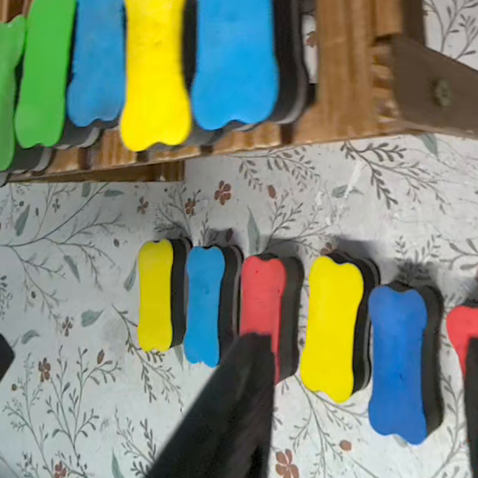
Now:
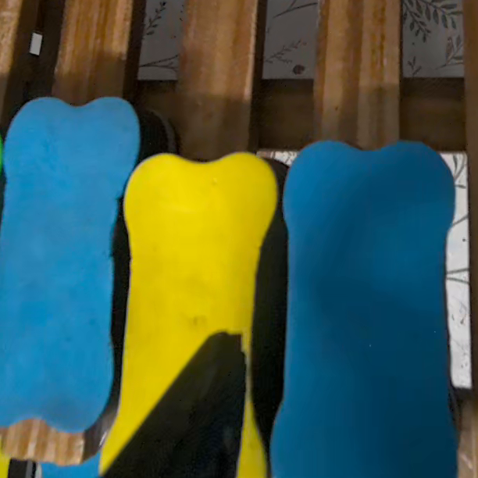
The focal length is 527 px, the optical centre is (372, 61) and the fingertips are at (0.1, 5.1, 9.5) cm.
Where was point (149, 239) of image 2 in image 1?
[134, 9]
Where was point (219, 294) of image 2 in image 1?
[167, 27]
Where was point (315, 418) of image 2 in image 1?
[211, 77]
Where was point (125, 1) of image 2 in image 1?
out of view
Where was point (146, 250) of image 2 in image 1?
[132, 15]
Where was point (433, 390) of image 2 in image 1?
[265, 45]
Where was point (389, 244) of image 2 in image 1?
out of view
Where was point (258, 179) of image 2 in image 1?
out of view
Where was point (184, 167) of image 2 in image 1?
out of view
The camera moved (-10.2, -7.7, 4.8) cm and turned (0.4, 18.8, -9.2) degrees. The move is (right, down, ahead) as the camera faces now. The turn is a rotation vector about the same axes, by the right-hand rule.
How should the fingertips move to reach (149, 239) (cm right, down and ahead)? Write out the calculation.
Same point in image 1: (134, 9)
Lens distortion: small
Without the rotation = (134, 9) rotated by (-0.4, -18.8, 9.2) degrees = (-104, -62)
Shift in y = -62 - 239 = -301 px
Pixels from centre = -62 - 61 = -123 px
Depth = (focal length · move down - pixels from centre · move ahead) / shift = (527 · (-7.7) - (-123) · 4.8) / (-301) = (-4057.9 - (-590.4)) / (-301) = -3467.5 / (-301) = 11.5 cm
Right of the camera ≈ -4.9 cm
Down from the camera ≈ 3.6 cm
From the fingertips = (right, down, depth) - fingertips = (-4.9, 3.6, 11.5) - (0.1, 5.1, 9.5) = (-5.0, -1.5, 2.0) cm
If I closed now, would that point be between the fingertips? no
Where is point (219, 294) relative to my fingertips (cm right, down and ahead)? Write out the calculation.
Same point in image 1: (167, 27)
Lens distortion: small
Without the rotation = (167, 27) rotated by (-0.4, -18.8, 9.2) degrees = (-59, -31)
Shift in y = -31 - 294 = -325 px
Pixels from centre = -31 - 61 = -92 px
Depth = (focal length · move down - pixels from centre · move ahead) / shift = (527 · (-7.7) - (-92) · 4.8) / (-325) = (-4057.9 - (-441.6)) / (-325) = -3616.3 / (-325) = 11.1 cm
Right of the camera ≈ -3.2 cm
Down from the camera ≈ 4.6 cm
From the fingertips = (right, down, depth) - fingertips = (-3.2, 4.6, 11.1) - (0.1, 5.1, 9.5) = (-3.3, -0.5, 1.6) cm
If I closed now, would that point be between the fingertips? no
